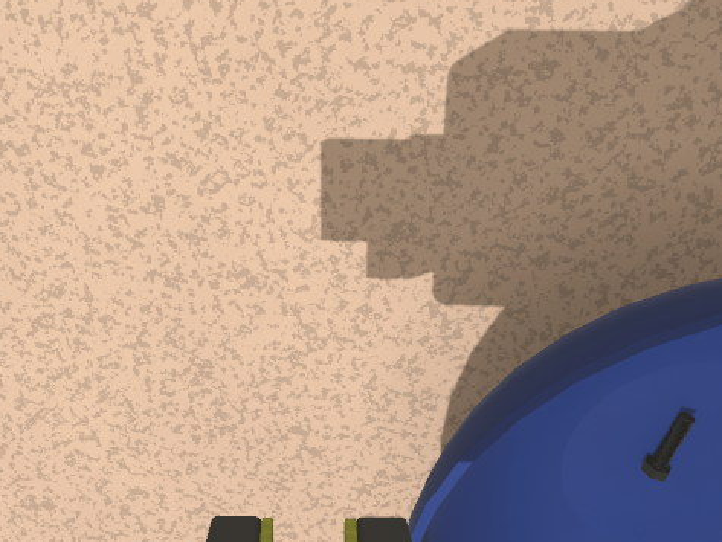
Q: Work out how far the bolt at pixel (667, 449) is from the camera's viewpoint. Round it. Spell it out.
A: Twenty-seven centimetres.
Q: Estimate depth: the point at (429, 267). Round it. Spell it out.
A: Twenty-five centimetres.
Q: Tell me: the point at (666, 325) or the point at (135, 54), which is nearer the camera?
A: The point at (666, 325).
Q: camera to the point at (93, 347) distance pls
Round it. Spell it out.
A: Twenty-six centimetres.
Q: How far off is the point at (376, 492) from whoever took this picture? Round it. Spell it out.
A: Twenty-nine centimetres.
Q: What depth does the camera see the point at (57, 86) at? Round it. Spell it out.
A: Twenty-two centimetres.
